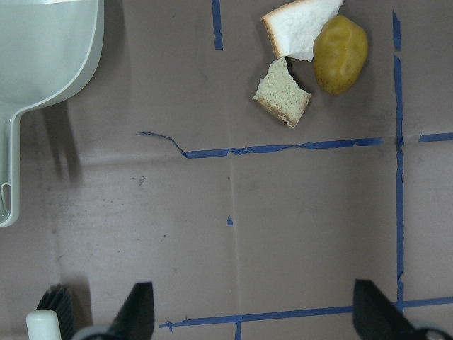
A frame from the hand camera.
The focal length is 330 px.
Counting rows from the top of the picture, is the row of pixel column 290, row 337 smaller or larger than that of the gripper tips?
larger
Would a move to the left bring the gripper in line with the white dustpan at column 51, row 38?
yep
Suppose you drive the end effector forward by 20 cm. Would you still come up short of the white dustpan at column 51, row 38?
yep
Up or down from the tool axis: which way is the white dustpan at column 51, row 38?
up
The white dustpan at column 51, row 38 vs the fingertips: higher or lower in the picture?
higher
